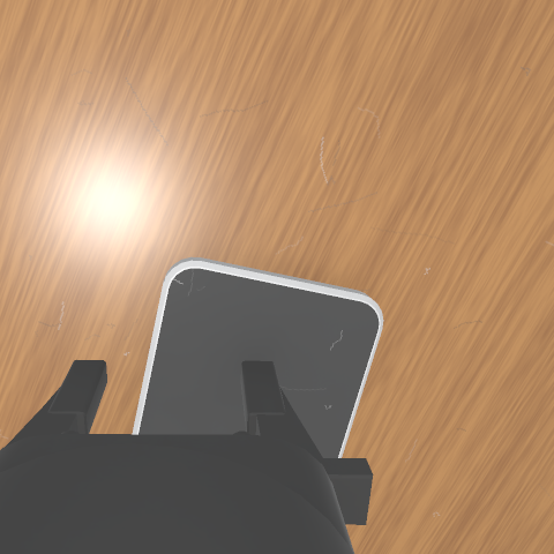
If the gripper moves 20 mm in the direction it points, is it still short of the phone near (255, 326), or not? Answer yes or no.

No

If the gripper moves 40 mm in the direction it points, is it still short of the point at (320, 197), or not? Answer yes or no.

No

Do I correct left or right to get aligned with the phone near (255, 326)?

Right

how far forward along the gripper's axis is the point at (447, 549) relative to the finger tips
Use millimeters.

10 mm

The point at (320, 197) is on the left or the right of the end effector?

Right

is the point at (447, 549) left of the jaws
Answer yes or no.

No

